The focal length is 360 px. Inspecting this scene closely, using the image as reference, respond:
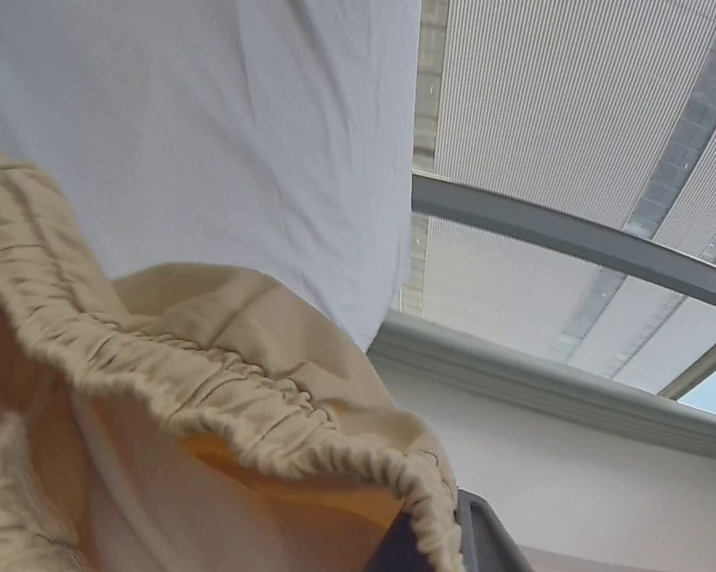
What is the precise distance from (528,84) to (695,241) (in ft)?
2.907

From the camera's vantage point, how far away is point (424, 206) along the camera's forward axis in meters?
1.330

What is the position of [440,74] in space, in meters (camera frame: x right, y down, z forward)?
(0.245, -0.712, 1.072)

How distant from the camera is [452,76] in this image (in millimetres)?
1056

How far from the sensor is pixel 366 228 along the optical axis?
3.250 feet

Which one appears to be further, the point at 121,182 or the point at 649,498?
the point at 649,498

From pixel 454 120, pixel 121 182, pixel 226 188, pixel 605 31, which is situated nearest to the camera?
pixel 121 182

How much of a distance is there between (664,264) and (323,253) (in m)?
1.230

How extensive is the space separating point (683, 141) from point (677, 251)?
0.482 m

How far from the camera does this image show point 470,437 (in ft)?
5.801

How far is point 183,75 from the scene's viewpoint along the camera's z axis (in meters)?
0.357

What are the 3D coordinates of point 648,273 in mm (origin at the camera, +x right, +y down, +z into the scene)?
(1053, -64, 1028)

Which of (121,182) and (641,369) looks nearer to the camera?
(121,182)

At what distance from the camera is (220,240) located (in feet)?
1.647

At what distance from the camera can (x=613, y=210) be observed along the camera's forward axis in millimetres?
1081

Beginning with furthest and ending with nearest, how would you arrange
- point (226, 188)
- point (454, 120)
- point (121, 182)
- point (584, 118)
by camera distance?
point (454, 120), point (584, 118), point (226, 188), point (121, 182)

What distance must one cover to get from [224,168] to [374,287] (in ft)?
2.641

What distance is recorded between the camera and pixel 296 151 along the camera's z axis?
1.960ft

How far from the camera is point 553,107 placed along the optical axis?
3.153 ft

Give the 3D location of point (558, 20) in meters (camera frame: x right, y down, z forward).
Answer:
(0.523, -0.780, 0.771)

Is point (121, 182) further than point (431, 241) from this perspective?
No

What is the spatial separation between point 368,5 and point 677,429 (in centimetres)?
235.8

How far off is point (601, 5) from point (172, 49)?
1044 mm
